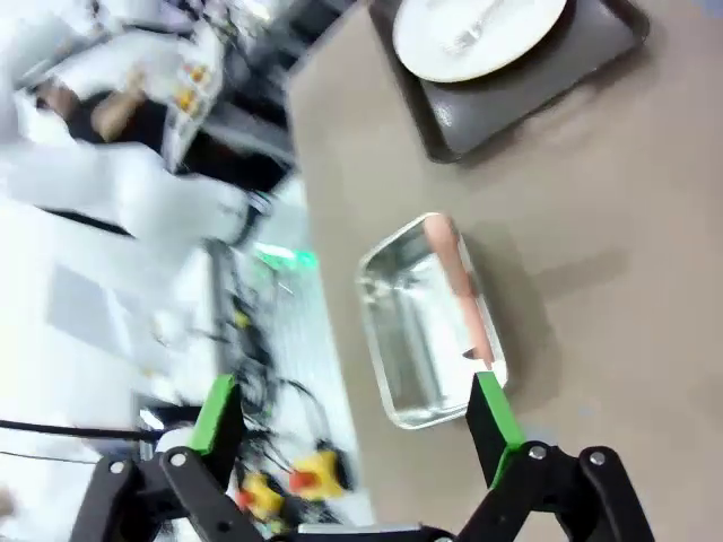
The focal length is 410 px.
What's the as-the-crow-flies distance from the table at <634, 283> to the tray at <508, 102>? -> roughly 23.0 cm
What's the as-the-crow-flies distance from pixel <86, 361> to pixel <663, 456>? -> roughly 235.6 cm
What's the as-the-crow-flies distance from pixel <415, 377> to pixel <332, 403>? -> roughly 35.9 cm
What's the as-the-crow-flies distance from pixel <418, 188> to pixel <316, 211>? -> roughly 19.3 cm
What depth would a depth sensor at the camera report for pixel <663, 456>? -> roughly 23.2 cm
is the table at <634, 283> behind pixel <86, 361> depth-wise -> no
